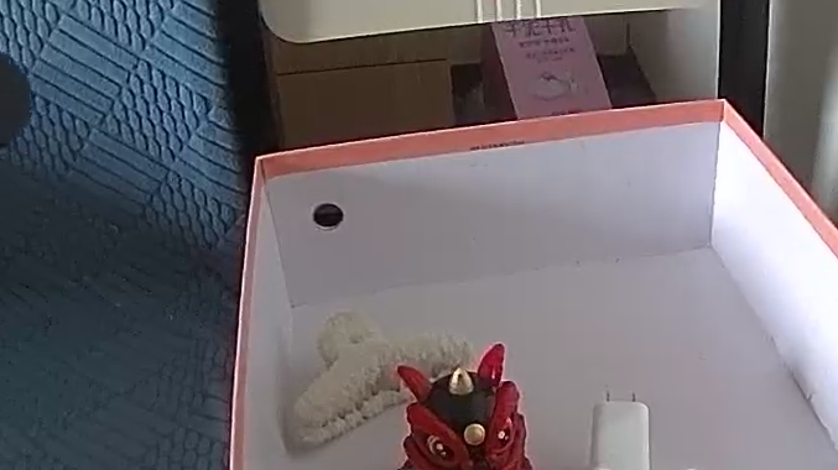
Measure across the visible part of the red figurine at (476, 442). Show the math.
Actual size ≈ 5.8 cm
Opposite edges: (407, 458), (525, 431)
Apparent size = √((525 − 407)² + (458 − 431)²) = 121 px
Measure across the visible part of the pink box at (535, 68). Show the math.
Actual size ≈ 17.8 cm
Opposite edges: (488, 72), (599, 63)
Apparent size = √((599 − 488)² + (72 − 63)²) = 111 px
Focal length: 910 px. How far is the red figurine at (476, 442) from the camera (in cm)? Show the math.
Depth = focal length × actual size / apparent size = 910 × 5.8 / 121 = 43.6 cm
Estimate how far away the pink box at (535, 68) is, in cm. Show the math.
Depth = focal length × actual size / apparent size = 910 × 17.8 / 111 = 145.9 cm
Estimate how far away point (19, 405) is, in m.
0.530
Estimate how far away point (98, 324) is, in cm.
59.8
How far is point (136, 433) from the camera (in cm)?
50.7
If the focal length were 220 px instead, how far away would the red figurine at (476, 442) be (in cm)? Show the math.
Depth = focal length × actual size / apparent size = 220 × 5.8 / 121 = 10.5 cm
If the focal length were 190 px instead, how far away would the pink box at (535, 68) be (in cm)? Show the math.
Depth = focal length × actual size / apparent size = 190 × 17.8 / 111 = 30.5 cm
